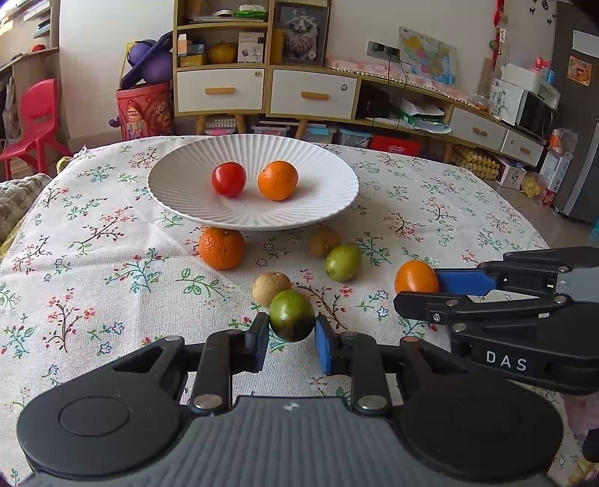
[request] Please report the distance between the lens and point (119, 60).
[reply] 93.4 cm
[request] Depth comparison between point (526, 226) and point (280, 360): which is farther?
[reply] point (526, 226)
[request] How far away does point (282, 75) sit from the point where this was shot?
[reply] 95.2 cm
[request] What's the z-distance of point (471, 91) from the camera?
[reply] 123.0 cm
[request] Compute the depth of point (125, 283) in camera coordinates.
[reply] 19.2 cm
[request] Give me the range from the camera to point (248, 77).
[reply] 94.3 cm
